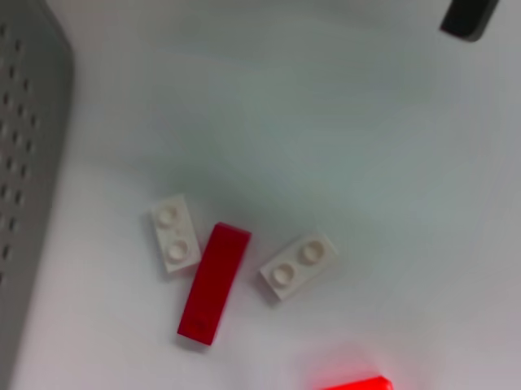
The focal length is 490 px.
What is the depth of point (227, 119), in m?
0.23
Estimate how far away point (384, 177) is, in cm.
22.1
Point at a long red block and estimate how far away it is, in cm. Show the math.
Pixel: (213, 283)
Edge pixels: (192, 340), (233, 226)
Span in the image = sqrt((233 - 192)^2 + (340 - 226)^2) = 121 px
True span ≈ 4.9 cm
Depth = focal length * true span / span in the image = 490 * 4.9 / 121 = 19.8 cm
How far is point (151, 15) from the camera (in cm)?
24.6
